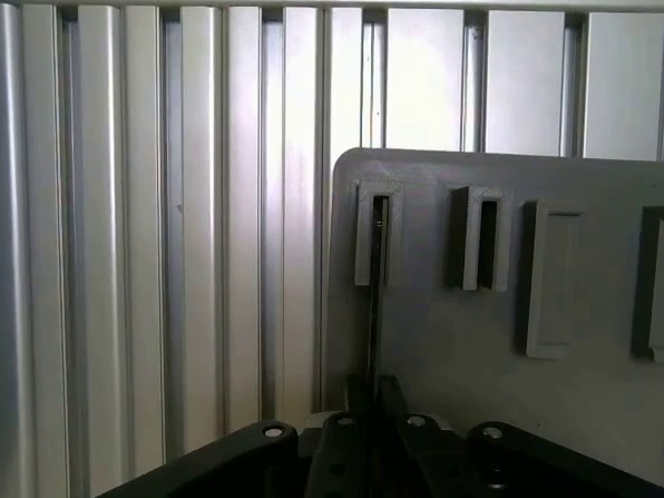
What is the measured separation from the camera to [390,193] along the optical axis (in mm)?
143

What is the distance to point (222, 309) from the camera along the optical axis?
0.180 meters

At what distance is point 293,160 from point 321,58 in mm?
42

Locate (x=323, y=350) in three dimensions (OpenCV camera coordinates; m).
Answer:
(-0.003, 0.041, 0.177)

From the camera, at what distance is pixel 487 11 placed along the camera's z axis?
6.74 inches

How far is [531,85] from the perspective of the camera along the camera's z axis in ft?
0.562

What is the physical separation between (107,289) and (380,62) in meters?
0.143

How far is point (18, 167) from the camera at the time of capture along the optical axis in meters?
0.177

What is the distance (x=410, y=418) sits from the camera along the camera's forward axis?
11.2 cm

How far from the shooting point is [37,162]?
0.581 ft

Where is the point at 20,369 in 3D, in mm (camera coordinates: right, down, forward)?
(-129, 50, 181)

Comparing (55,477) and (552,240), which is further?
(55,477)

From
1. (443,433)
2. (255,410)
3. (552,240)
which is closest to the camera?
(443,433)

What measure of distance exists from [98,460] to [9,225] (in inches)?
4.07

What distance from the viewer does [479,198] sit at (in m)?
0.143

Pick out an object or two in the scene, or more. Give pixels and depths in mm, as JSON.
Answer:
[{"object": "grey holder", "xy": [462, 350], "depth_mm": 169}]

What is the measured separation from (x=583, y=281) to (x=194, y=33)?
180 mm
